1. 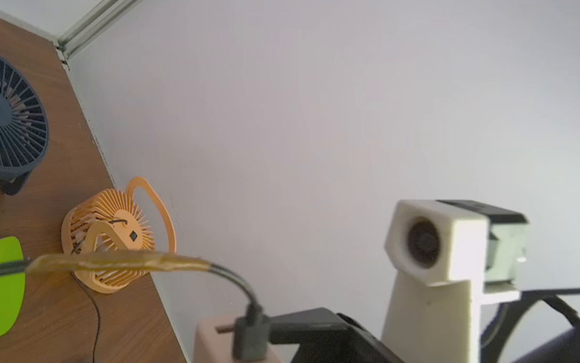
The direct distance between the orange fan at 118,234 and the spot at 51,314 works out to 11 cm.
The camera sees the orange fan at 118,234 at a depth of 40 cm.
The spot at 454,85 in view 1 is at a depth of 56 cm.
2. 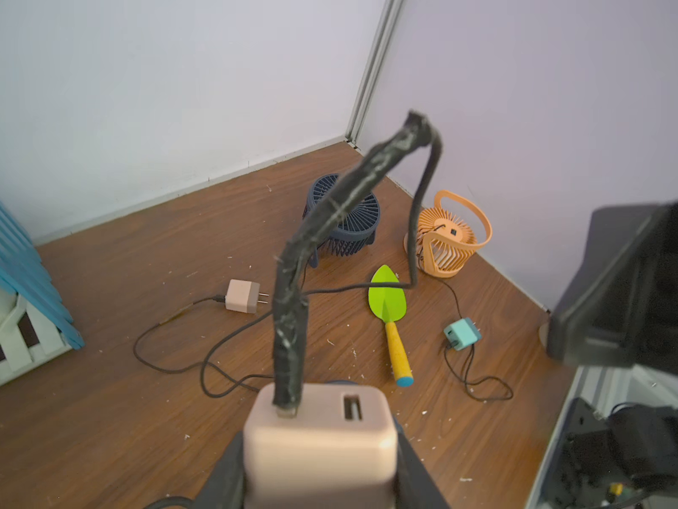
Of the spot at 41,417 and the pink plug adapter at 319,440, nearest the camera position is the pink plug adapter at 319,440.
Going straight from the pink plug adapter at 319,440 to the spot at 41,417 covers 42 cm.
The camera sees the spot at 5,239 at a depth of 28 cm.
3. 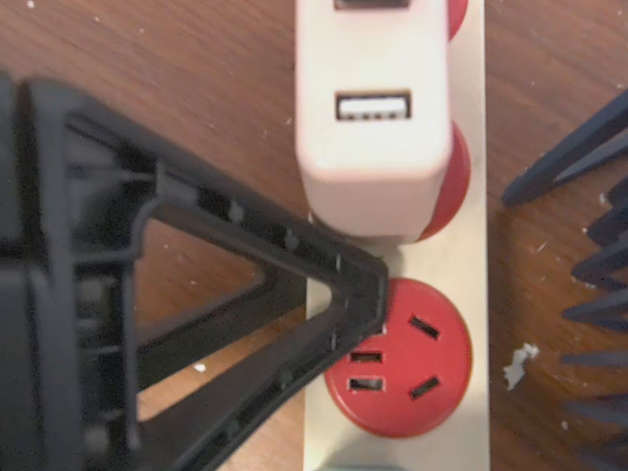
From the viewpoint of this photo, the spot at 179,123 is 16 cm away.
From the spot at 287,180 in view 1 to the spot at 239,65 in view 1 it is 20 cm.
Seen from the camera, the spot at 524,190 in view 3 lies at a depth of 13 cm.
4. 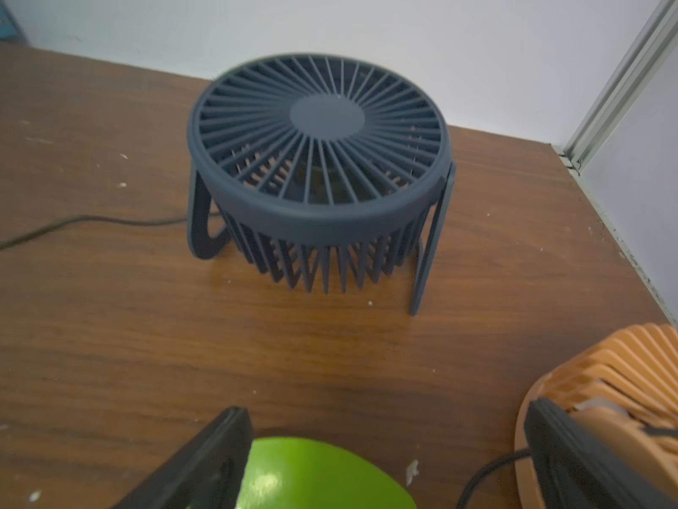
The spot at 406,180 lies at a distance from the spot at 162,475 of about 13 cm.
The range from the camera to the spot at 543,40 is 31 cm.
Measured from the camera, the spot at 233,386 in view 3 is 8 cm away.
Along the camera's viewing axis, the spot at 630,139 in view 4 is 33 cm out.
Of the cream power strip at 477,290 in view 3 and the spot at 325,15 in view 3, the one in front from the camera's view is the spot at 325,15 in view 3.
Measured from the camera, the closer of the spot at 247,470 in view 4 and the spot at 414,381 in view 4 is the spot at 247,470 in view 4.
